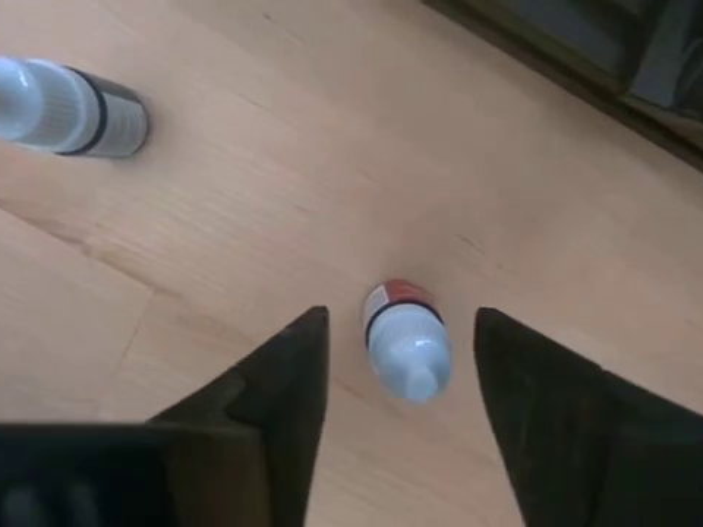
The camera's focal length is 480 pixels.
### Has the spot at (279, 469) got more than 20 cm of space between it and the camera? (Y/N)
N

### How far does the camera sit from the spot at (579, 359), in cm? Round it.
8 cm

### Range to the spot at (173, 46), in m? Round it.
0.12 m

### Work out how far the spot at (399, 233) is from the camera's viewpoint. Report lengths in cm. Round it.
13 cm

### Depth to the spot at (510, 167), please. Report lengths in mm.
128 mm

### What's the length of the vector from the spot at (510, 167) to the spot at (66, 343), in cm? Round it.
13 cm

